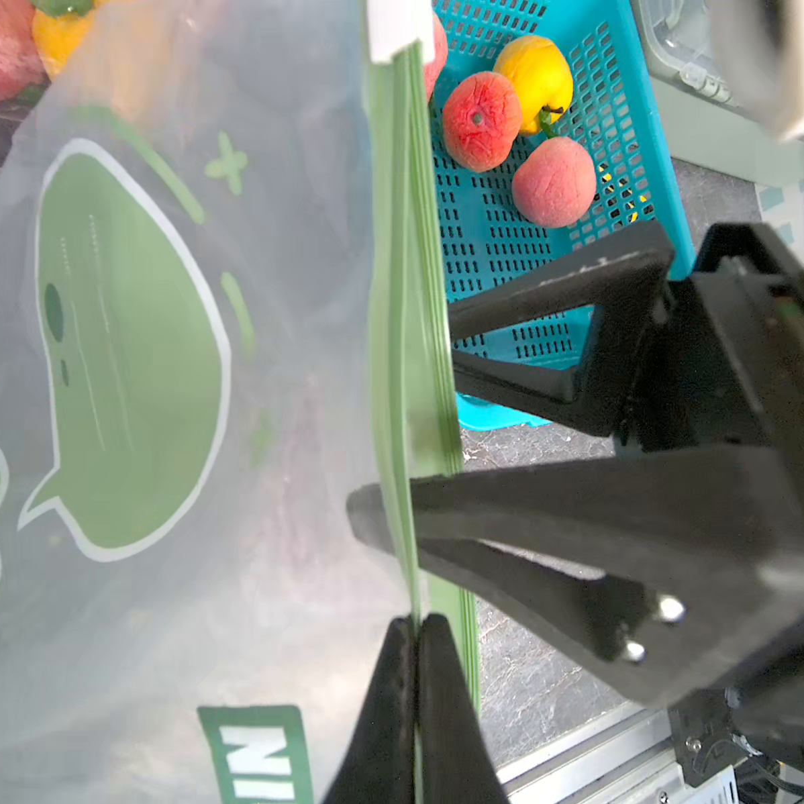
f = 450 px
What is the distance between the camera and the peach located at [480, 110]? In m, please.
around 0.352 m
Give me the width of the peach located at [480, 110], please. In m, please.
around 0.062 m
